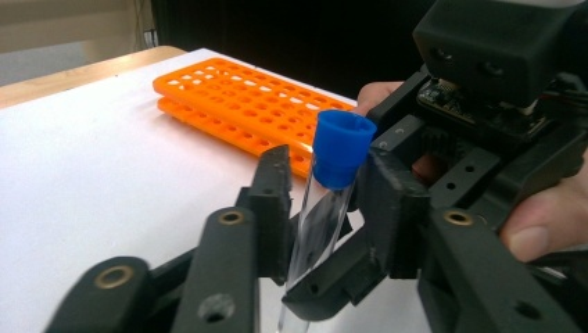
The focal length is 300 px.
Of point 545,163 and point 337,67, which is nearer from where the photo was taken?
point 545,163

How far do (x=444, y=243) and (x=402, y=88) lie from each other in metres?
0.098

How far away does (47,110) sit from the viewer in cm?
35.6

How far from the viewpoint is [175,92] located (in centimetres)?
34.3

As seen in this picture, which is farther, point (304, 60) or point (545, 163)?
point (304, 60)

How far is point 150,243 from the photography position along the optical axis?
0.239 m

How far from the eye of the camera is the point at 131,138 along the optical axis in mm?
340

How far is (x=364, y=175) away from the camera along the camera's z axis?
0.098m

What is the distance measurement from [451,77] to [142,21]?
1.899m

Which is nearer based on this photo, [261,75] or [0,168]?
[0,168]

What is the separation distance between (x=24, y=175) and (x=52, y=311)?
15.0 cm

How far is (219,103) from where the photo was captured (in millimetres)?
333

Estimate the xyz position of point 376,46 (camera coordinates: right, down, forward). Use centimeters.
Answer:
(26.1, -37.9, 94.8)

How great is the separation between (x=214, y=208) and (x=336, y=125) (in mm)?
217

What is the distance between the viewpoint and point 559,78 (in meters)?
0.110

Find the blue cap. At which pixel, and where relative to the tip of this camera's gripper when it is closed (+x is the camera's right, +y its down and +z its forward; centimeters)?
[340,147], offset (0.2, -0.7, -3.4)

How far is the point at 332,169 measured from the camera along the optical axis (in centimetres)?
8.1

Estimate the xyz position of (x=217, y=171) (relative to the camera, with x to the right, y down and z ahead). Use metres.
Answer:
(-0.081, 0.005, 0.318)
